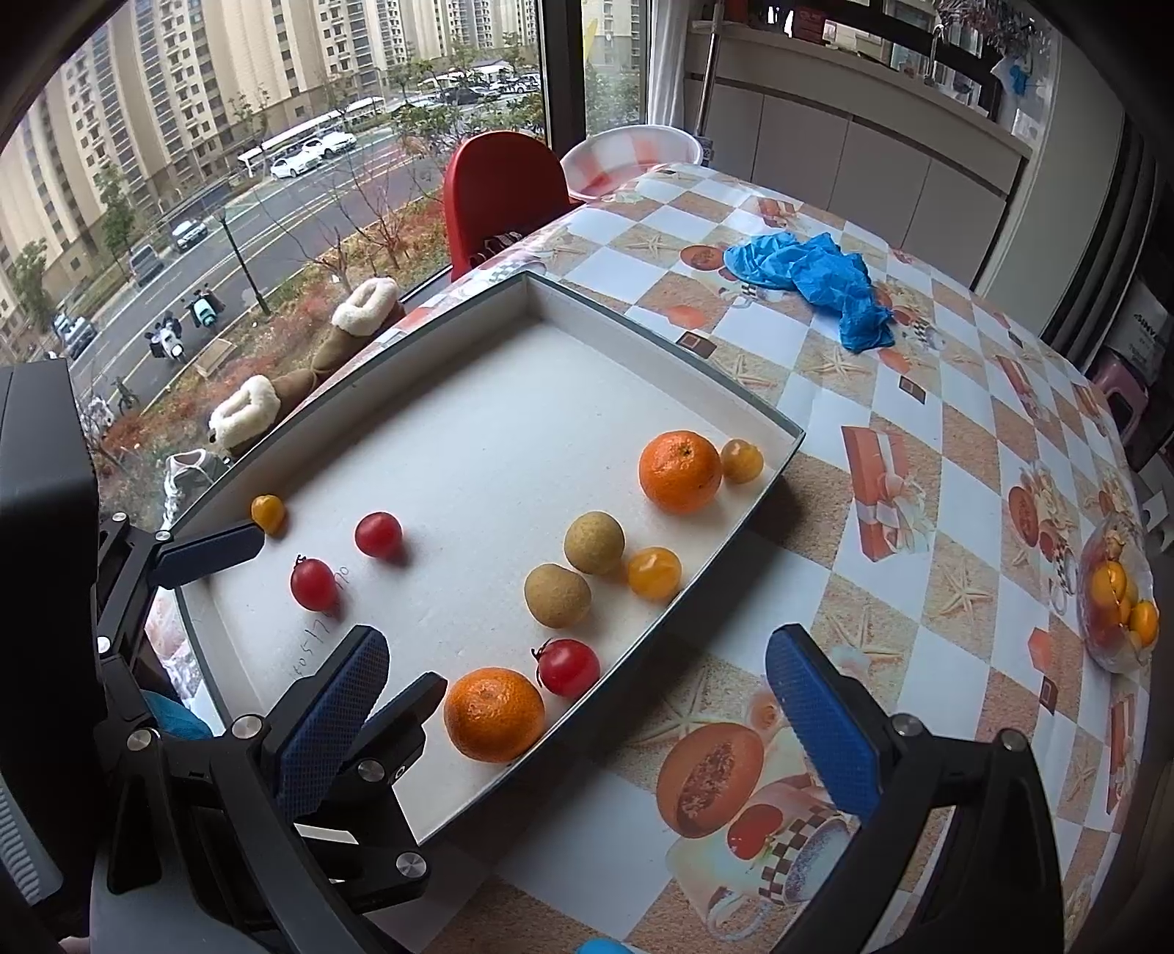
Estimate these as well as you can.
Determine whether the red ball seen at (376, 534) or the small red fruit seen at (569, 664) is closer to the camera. small red fruit
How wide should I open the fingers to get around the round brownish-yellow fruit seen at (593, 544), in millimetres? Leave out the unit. 25
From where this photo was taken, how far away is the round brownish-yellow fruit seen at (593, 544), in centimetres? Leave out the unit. 18.5
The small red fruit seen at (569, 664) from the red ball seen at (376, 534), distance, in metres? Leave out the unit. 0.105
